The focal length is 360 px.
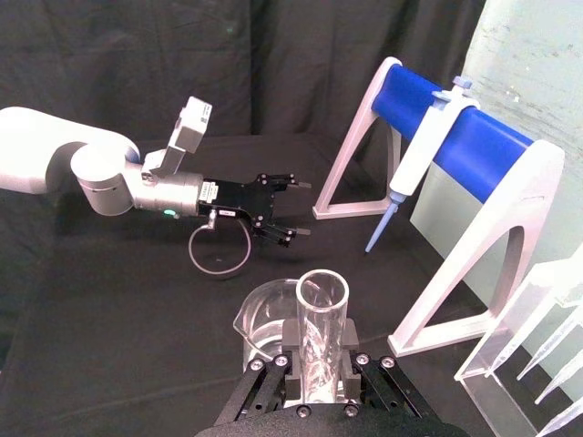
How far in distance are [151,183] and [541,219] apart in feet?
1.398

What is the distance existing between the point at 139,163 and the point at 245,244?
19.6 centimetres

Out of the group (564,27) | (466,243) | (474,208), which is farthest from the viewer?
(474,208)

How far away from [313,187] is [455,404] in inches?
17.70

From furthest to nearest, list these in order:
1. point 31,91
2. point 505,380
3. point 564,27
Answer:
point 31,91 > point 564,27 > point 505,380

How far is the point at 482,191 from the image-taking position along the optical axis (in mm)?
351

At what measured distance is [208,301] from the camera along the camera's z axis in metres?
0.478

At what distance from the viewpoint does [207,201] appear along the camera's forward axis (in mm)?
458

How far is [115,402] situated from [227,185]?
27.8 cm

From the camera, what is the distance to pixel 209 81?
2.544ft

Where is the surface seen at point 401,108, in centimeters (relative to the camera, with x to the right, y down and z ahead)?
(14.7, -14.7, 47.6)

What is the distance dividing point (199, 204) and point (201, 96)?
42.6 cm

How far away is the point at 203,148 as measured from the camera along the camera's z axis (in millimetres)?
812

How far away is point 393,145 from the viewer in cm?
59.2

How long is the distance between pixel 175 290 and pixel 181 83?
48.4 centimetres

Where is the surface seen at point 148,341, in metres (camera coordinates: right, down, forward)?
(-0.169, 0.146, 0.423)

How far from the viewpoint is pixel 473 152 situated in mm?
365

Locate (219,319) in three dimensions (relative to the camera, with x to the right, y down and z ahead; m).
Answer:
(-0.090, 0.128, 0.458)

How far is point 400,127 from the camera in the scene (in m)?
0.475

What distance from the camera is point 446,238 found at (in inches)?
38.45

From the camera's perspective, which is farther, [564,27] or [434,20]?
[434,20]

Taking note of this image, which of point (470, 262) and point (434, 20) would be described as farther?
point (434, 20)

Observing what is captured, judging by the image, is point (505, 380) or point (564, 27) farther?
point (564, 27)
